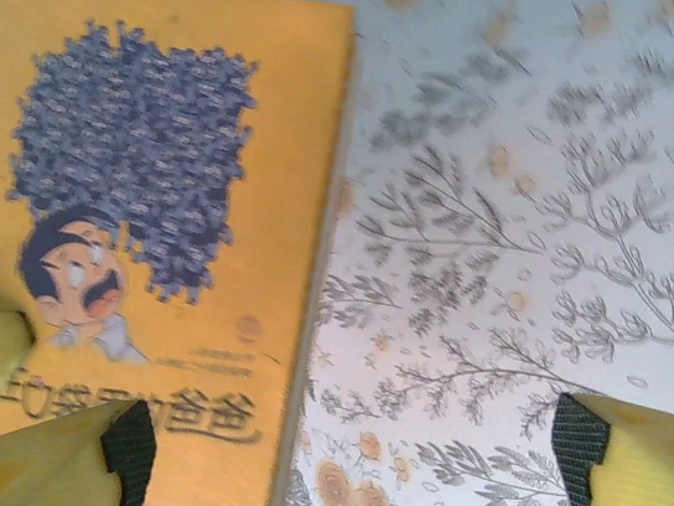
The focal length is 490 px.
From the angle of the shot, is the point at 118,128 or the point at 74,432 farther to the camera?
the point at 118,128

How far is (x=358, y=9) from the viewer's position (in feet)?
0.965

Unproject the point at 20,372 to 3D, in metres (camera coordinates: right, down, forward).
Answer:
(-0.115, 0.043, 0.178)

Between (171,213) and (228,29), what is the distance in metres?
0.062

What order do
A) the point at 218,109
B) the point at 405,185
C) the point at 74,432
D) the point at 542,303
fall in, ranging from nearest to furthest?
the point at 74,432 → the point at 218,109 → the point at 542,303 → the point at 405,185

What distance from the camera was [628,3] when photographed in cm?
18.0

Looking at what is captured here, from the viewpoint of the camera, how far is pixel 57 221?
169mm

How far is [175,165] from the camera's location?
0.159 m

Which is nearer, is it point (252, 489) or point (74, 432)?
point (74, 432)

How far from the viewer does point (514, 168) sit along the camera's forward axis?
222mm

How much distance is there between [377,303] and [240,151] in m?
0.167

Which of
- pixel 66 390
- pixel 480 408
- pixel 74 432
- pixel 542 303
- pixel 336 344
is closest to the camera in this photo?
pixel 74 432

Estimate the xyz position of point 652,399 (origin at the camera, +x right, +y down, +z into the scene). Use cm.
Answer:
(12.2, 5.7, 18.5)

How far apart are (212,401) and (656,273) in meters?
0.169

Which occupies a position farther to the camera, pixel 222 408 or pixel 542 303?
pixel 542 303

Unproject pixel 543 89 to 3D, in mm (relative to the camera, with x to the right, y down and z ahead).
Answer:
(91, -72, 209)

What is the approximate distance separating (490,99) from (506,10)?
41 mm

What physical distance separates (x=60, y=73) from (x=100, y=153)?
1.26 inches

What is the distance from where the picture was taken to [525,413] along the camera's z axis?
0.227 meters

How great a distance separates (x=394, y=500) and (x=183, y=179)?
0.784ft

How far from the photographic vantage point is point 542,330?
21.8 cm

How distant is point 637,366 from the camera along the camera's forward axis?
7.40 inches

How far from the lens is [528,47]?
0.213 m
